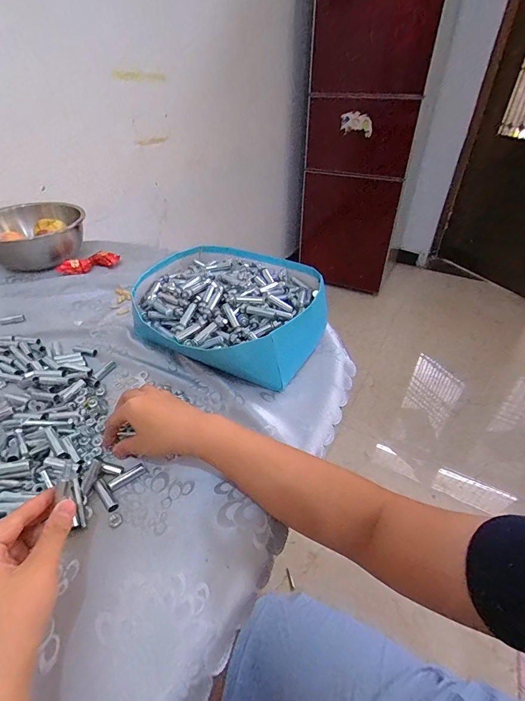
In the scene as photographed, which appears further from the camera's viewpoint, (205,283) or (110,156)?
(110,156)

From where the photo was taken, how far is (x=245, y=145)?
183.8 centimetres

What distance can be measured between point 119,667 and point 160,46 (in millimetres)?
1413

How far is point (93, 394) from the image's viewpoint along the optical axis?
48.6 cm

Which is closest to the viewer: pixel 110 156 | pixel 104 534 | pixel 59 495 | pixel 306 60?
pixel 59 495

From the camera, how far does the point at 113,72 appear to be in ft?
3.151

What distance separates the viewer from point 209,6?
115.5cm

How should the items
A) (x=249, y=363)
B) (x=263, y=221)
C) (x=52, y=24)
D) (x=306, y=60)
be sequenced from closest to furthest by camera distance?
(x=249, y=363) < (x=52, y=24) < (x=306, y=60) < (x=263, y=221)

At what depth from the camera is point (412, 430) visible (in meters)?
1.409

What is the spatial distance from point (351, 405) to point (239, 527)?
1.154 metres

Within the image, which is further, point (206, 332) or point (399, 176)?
point (399, 176)

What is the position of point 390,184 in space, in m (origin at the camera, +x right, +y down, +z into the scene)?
(0.626, -0.812, 1.702)

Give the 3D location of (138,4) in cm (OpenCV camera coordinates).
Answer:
(-34.4, -95.5, 96.2)

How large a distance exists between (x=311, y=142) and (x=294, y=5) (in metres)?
0.611

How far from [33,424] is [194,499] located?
0.765 ft

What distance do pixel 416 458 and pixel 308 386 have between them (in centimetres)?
104.2

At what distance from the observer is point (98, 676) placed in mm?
267

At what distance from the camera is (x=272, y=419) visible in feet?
1.485

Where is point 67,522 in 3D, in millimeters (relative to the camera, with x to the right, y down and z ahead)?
(-160, 140, 285)

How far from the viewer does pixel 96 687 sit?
0.262 m

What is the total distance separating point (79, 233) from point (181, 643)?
801 millimetres

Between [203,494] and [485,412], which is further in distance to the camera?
[485,412]

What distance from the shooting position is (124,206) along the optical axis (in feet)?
3.789
